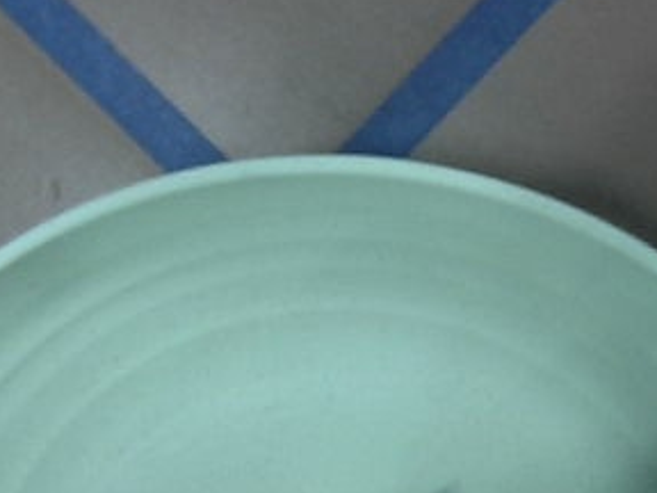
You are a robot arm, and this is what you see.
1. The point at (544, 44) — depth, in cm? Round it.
19 cm or so.
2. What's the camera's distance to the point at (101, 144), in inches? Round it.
8 in from the camera.
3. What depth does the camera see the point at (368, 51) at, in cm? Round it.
I'd say 19 cm.
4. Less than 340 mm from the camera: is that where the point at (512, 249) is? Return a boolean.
True
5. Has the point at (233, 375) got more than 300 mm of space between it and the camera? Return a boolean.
False
